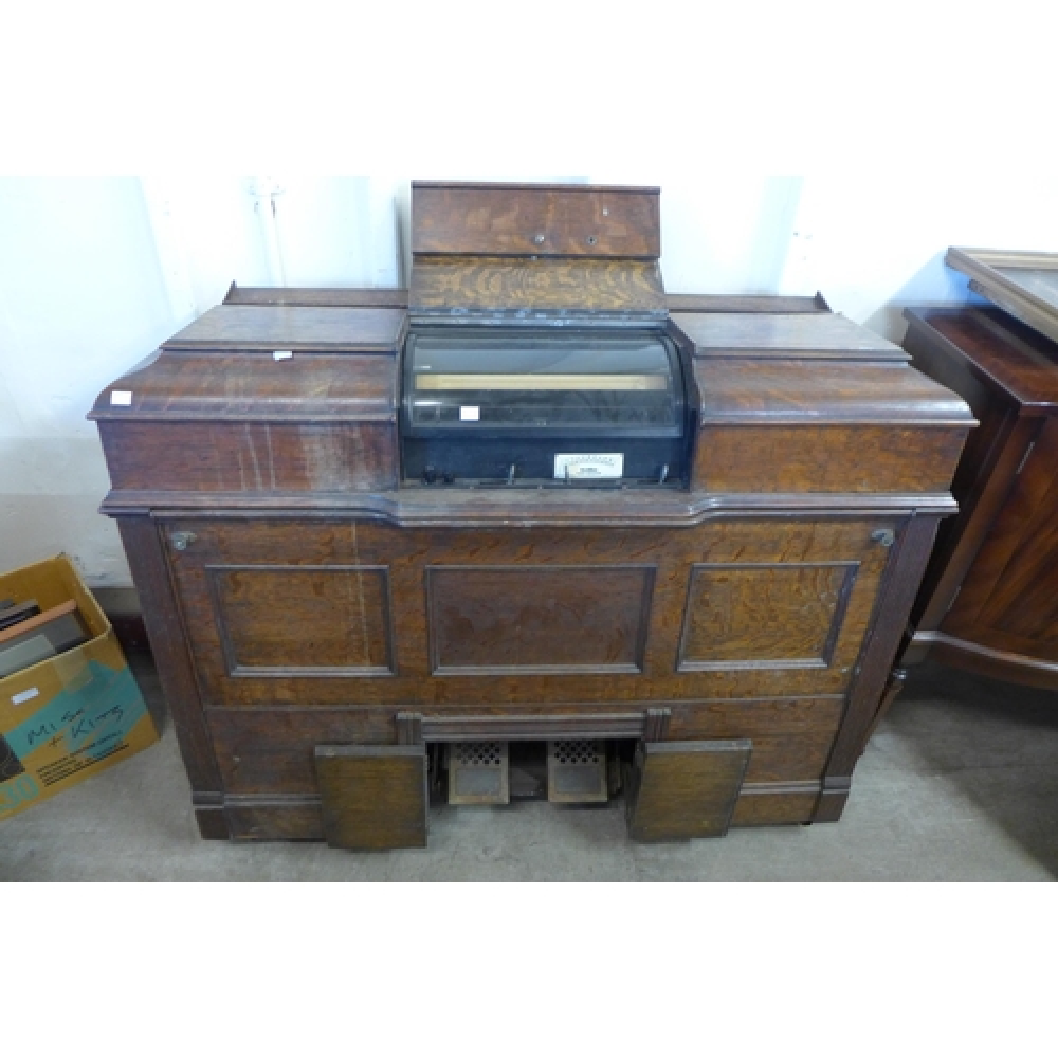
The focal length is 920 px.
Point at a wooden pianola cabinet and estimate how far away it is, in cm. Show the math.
Location: (525, 574)
Endpoints: (132, 555), (932, 536)
Apparent span = sqrt((932 - 132)**2 + (555 - 536)**2) = 800 px
True span ~ 103.1 cm
Distance = focal length * true span / apparent span = 920 * 103.1 / 800 = 118.6 cm
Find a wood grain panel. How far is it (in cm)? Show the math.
Location: (530, 608)
Endpoints: (187, 614), (872, 602)
Apparent span = sqrt((872 - 187)**2 + (614 - 602)**2) = 685 px
True span ~ 88.8 cm
Distance = focal length * true span / apparent span = 920 * 88.8 / 685 = 119.3 cm
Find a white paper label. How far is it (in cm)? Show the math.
Location: (589, 466)
Endpoints: (555, 466), (623, 466)
Apparent span = 623 - 555 = 68 px
True span ~ 8.1 cm
Distance = focal length * true span / apparent span = 920 * 8.1 / 68 = 109.6 cm
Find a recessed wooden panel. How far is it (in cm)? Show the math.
Location: (538, 618)
Endpoints: (430, 621), (648, 616)
Apparent span = sqrt((648 - 430)**2 + (621 - 616)**2) = 218 px
True span ~ 28.5 cm
Distance = focal length * true span / apparent span = 920 * 28.5 / 218 = 120.3 cm
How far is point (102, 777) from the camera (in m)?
1.54
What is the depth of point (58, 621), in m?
1.48
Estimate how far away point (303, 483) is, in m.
1.09
